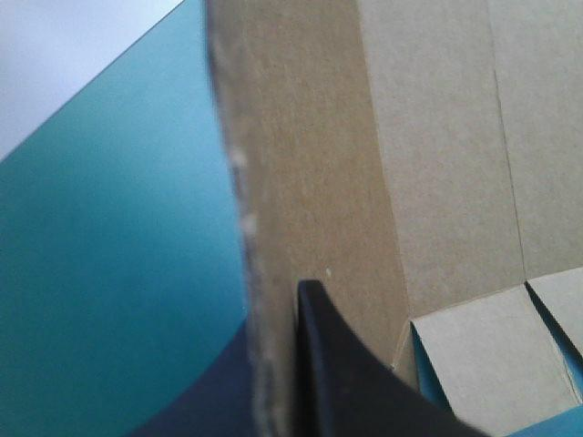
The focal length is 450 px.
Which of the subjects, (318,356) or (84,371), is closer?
(318,356)

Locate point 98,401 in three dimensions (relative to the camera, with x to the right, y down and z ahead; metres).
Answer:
(-0.150, 0.164, 0.362)

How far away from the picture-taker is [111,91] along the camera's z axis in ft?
1.467

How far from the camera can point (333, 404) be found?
6.5 cm

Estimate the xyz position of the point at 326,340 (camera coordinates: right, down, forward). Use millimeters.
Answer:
(7, 28, 86)

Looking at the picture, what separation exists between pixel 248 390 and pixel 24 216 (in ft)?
1.380

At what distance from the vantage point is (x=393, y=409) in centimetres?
6.4

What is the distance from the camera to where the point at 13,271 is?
0.403 meters

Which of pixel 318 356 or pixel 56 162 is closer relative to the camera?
pixel 318 356

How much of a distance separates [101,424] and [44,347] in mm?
81

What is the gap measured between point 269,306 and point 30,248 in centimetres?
38.3

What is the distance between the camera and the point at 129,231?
0.400 meters

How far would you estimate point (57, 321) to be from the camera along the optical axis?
0.385 m

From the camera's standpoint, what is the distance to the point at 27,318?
0.389 meters

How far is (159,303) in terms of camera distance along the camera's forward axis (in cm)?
38.0

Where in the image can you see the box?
(319,137)

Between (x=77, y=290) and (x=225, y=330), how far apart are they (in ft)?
0.443
